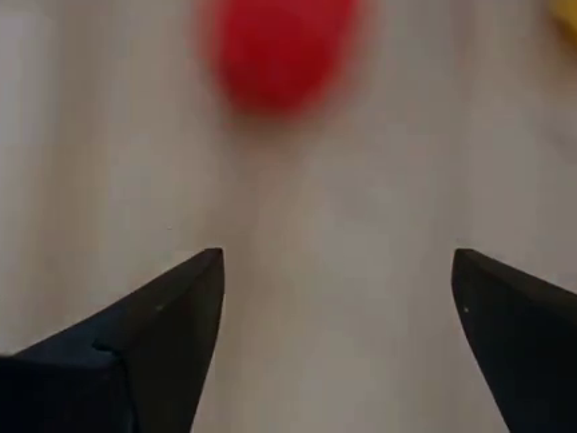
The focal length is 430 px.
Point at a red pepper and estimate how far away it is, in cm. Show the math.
Location: (279, 26)
Endpoints: (210, 35), (357, 35)
Size in pixels = 357 - 210 = 147 px
Real size ≈ 6.1 cm
Distance = focal length * real size / size in pixels = 430 * 6.1 / 147 = 17.8 cm
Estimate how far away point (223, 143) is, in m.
0.223
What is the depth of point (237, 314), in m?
0.215
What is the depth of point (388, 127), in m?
0.241
